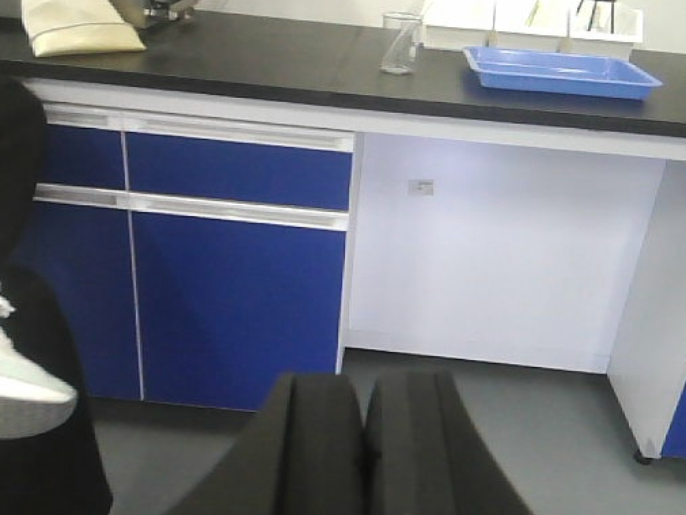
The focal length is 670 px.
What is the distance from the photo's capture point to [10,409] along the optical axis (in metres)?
0.607

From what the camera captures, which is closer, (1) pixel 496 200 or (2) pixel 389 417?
(2) pixel 389 417

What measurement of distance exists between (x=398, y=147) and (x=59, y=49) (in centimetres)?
68.8

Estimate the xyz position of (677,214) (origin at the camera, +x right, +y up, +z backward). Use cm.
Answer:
(67.5, 8.8, -133.0)

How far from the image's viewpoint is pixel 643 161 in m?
1.412

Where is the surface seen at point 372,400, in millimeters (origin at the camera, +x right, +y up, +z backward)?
(5, -22, -101)

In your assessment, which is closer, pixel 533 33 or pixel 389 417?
pixel 389 417

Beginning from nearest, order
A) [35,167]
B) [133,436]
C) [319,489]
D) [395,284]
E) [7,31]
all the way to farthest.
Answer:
[319,489] < [35,167] < [7,31] < [133,436] < [395,284]

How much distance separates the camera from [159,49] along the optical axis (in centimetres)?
123.5

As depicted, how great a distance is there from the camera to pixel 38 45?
43.18 inches

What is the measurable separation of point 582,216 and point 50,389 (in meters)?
1.195

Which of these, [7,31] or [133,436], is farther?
[133,436]

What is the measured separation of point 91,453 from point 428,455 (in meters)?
0.970

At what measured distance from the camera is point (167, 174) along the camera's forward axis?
1156 millimetres

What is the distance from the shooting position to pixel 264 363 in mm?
1308

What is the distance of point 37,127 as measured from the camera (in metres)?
1.038

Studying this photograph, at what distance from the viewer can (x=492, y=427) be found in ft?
4.875

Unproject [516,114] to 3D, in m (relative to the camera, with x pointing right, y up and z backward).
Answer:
(0.273, 0.224, -1.035)

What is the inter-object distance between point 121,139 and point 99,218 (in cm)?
15.6

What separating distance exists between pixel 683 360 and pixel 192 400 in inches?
37.73

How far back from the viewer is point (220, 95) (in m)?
1.073

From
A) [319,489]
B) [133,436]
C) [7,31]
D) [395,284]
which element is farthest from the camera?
[395,284]

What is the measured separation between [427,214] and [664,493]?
755mm
